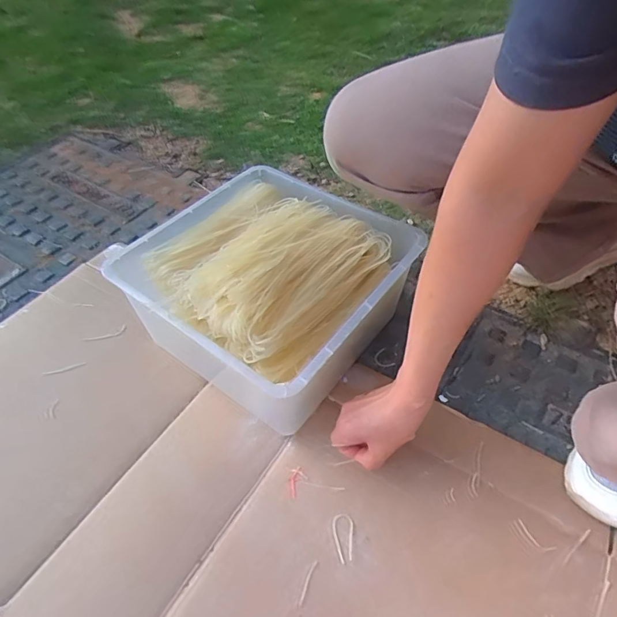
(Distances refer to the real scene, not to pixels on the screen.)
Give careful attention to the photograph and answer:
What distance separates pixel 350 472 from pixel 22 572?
35.1cm

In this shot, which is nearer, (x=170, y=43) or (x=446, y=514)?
(x=446, y=514)

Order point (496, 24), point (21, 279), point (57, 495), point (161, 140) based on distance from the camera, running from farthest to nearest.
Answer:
point (496, 24), point (161, 140), point (21, 279), point (57, 495)

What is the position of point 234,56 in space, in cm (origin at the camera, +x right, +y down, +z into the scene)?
(-21.8, -74.1, 131.8)

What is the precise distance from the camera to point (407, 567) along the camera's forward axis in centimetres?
44.8

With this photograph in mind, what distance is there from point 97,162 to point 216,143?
25.4cm

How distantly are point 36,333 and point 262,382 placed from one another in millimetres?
415

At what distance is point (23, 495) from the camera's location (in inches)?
19.94

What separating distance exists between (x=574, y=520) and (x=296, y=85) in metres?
1.166

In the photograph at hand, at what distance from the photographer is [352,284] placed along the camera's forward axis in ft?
1.772

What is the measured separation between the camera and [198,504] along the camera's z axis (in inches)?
19.34

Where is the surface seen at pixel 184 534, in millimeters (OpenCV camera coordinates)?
(-130, 237, 471)

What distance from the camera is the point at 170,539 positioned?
46.7 cm

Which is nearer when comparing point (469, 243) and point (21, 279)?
point (469, 243)

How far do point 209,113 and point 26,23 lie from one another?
27.04 inches

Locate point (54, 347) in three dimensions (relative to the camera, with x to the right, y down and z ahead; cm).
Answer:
(-35.9, 5.6, 63.3)

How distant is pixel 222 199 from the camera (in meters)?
0.628

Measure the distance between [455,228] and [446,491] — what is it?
0.306 meters

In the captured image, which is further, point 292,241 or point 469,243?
point 292,241

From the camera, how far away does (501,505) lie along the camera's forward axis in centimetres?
48.3

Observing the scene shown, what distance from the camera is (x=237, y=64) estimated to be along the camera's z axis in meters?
1.289

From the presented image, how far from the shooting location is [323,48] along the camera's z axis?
138.6 centimetres

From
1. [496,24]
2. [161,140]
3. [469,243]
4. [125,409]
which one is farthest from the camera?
[496,24]
